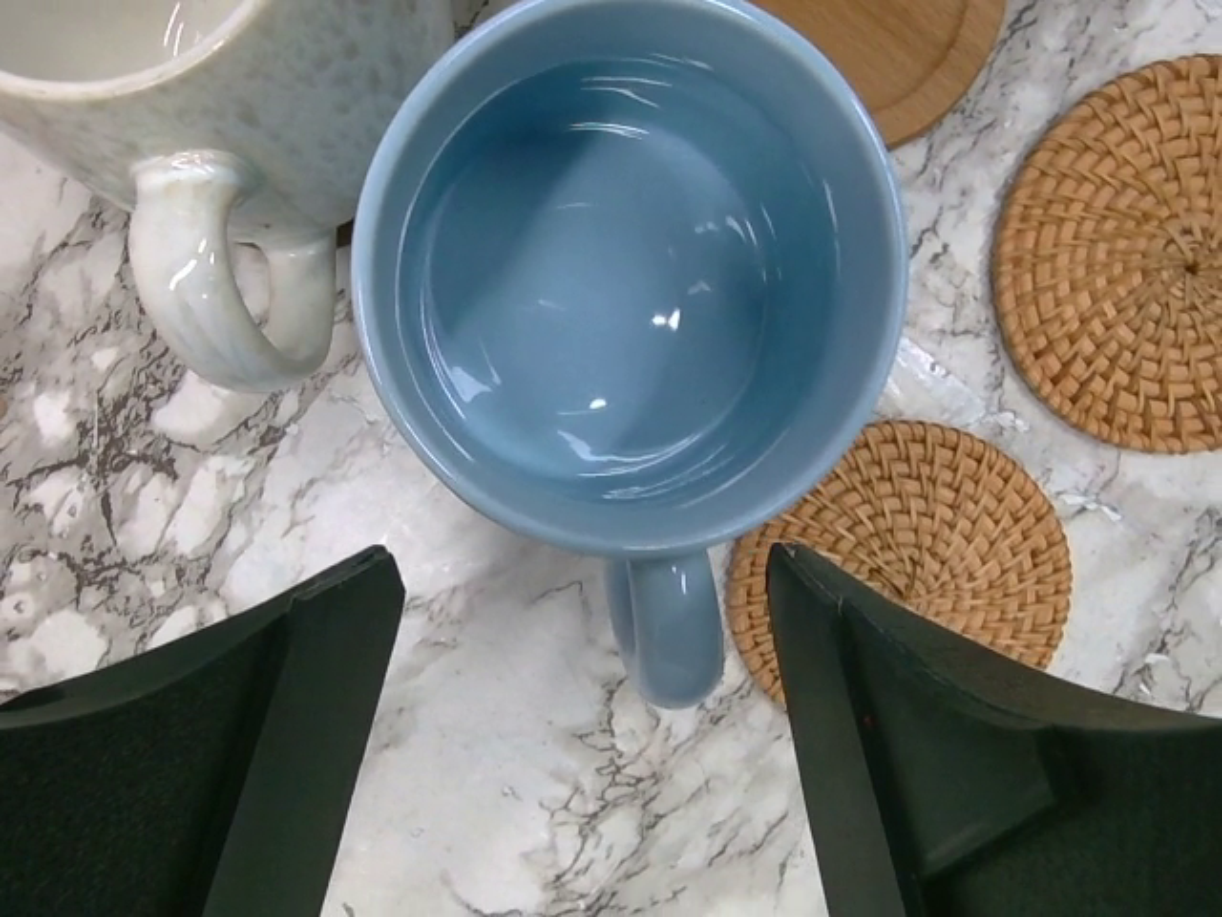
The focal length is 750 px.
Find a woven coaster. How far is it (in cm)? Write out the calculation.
Pixel: (1110, 234)
Edge pixels: (1107, 85), (1107, 440)
Apparent span = 440 - 85 = 355 px
Real span ≈ 9.5 cm
Distance from the camera = focal length · real span / apparent span = 750 · 9.5 / 355 = 20.1 cm
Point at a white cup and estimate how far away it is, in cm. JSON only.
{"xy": [226, 119], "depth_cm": 12.5}
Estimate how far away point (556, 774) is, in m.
0.226
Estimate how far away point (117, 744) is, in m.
0.065
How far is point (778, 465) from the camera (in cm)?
13.5
